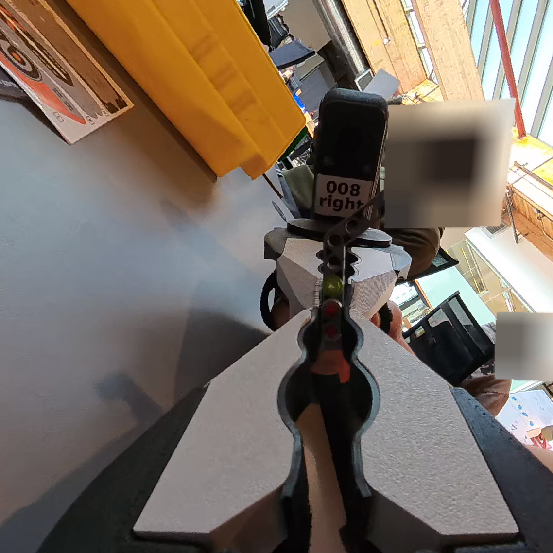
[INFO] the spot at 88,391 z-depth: 13.4 centimetres
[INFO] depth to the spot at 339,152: 27.5 centimetres
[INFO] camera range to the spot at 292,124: 39.5 centimetres
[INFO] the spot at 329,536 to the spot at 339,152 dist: 23.7 centimetres
